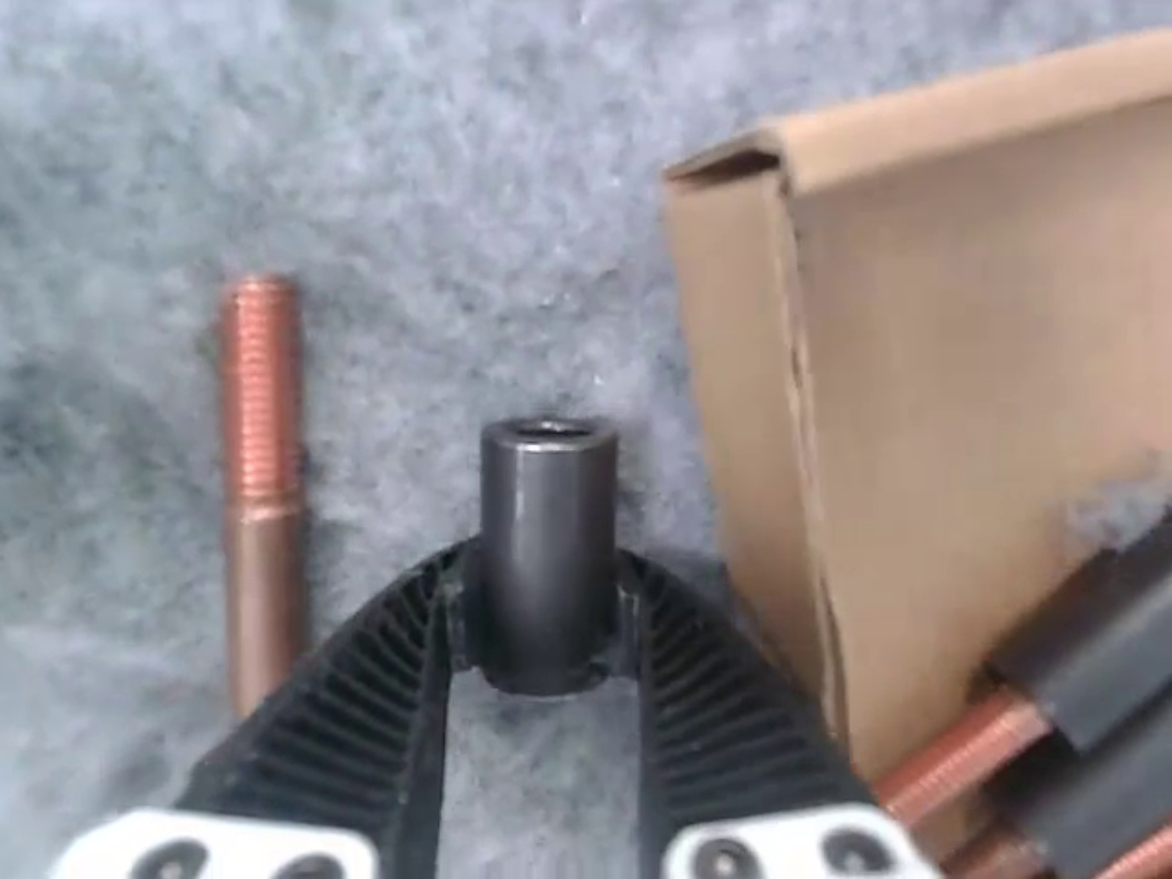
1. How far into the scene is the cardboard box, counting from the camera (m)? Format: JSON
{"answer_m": 0.150}
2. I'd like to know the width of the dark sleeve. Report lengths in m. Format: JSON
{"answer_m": 0.022}
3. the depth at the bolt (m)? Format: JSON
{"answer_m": 0.131}
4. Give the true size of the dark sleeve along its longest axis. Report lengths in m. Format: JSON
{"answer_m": 0.040}
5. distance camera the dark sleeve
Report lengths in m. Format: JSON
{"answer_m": 0.115}
